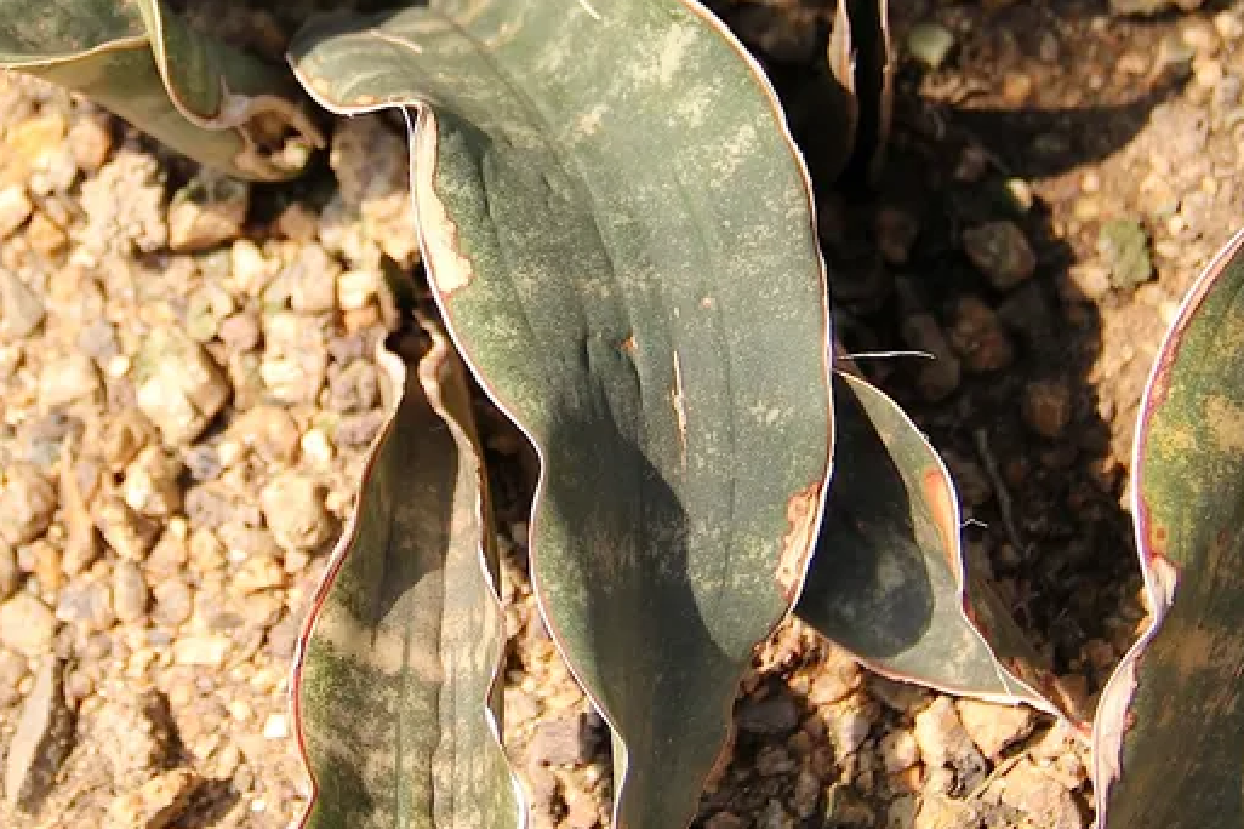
The length of the pebble @ (37, 740) is about 1.0 in.
The curled leaf @ (905, 563) is approximately 1.1 in in width.
To fit around the pebble @ (37, 740), the fingers should spread 0.4 in.
From the look of it, the curled leaf @ (905, 563) is 19.3 in from the camera.
The image puts the pebble @ (37, 740) at a depth of 20.7 in.
